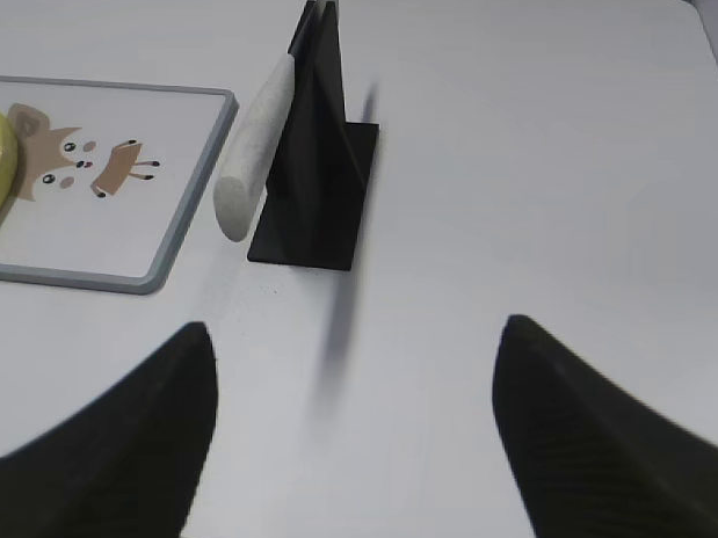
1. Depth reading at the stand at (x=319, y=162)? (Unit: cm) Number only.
41.3
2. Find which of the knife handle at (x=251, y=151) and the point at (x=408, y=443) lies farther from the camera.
point at (x=408, y=443)
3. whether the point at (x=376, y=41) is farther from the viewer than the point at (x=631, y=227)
yep
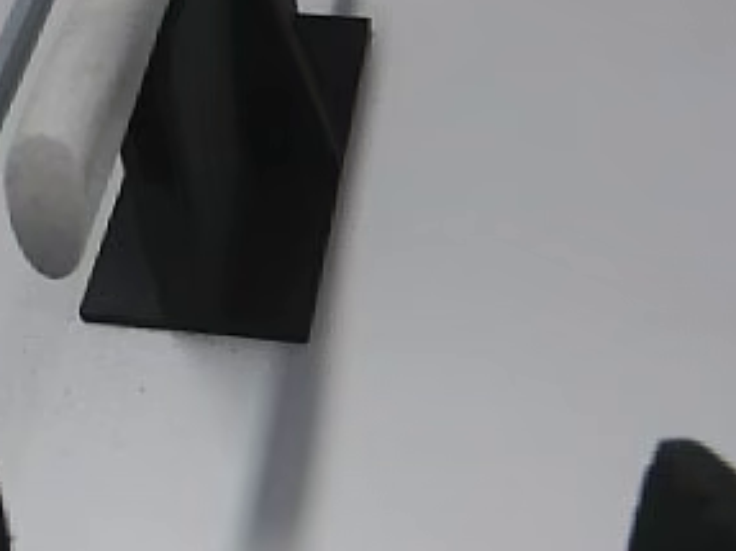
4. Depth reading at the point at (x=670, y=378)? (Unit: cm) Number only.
40.4
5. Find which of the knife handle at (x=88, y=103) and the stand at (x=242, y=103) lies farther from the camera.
stand
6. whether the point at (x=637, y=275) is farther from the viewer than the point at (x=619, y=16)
nope
